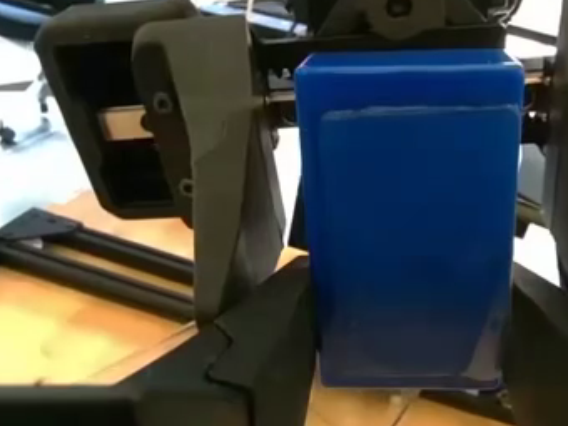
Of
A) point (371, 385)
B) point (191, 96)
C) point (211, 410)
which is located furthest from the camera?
point (191, 96)

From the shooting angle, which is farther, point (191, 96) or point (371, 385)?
point (191, 96)

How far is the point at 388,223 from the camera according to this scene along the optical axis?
87 mm

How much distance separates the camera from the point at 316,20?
0.482ft

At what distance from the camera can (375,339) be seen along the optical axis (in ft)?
0.313

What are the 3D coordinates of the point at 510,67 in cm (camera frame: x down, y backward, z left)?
(-2.2, -7.6, -3.4)

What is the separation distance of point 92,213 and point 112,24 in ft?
1.802

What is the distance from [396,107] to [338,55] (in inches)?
0.67

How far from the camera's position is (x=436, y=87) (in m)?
0.078

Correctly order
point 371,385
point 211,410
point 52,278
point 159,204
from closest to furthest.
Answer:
point 211,410, point 371,385, point 159,204, point 52,278

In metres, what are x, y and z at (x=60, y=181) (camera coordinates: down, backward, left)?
(-0.136, -2.388, 0.921)

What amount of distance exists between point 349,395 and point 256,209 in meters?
0.422

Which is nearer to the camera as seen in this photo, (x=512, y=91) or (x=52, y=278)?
(x=512, y=91)

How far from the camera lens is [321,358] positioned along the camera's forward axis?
0.098 meters

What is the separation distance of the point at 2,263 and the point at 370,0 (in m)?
0.537

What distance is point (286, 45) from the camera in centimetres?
14.4

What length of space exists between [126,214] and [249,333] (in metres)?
0.107

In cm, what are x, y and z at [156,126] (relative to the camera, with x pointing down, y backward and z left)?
(-2.2, -13.9, 3.1)

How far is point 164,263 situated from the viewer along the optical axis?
0.588 metres

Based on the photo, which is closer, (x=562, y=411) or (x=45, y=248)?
(x=562, y=411)

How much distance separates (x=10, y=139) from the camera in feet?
8.526

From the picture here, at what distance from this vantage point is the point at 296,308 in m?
0.082

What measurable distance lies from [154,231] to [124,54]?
51.2 centimetres
